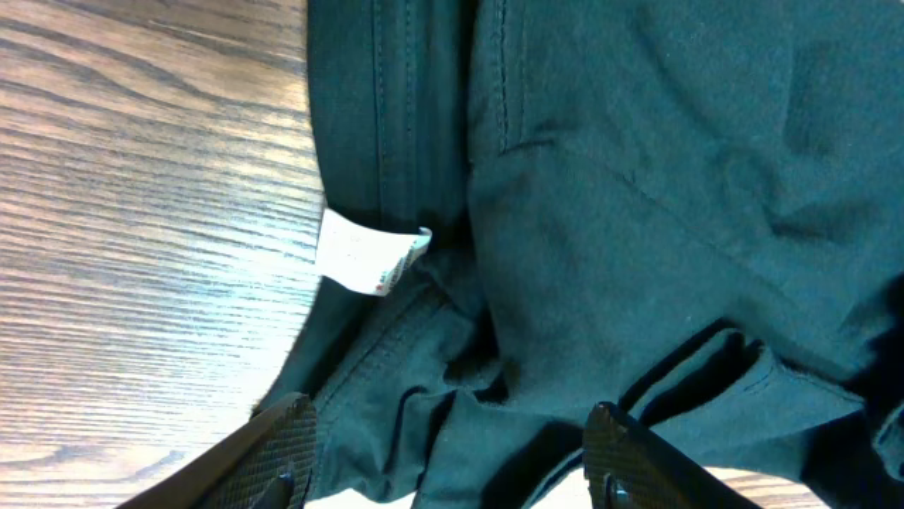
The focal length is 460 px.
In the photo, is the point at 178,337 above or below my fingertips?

above

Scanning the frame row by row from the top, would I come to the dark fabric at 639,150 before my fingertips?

yes

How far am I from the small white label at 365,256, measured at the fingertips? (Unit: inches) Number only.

2.7

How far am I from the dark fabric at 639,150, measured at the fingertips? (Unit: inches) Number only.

3.9

